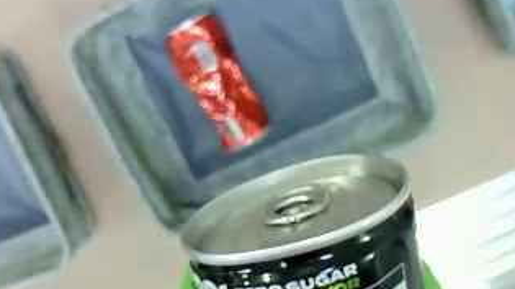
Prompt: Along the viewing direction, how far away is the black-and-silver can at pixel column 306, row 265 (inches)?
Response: Its depth is about 4.1 in.

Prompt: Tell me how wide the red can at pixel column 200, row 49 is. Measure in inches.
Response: roughly 1.9 in

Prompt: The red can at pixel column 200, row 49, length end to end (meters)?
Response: Best guess, 0.124 m.

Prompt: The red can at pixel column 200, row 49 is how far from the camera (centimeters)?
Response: About 53.2 cm from the camera.

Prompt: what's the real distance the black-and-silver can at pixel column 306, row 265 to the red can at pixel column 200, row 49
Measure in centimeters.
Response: 44.3 cm or so.

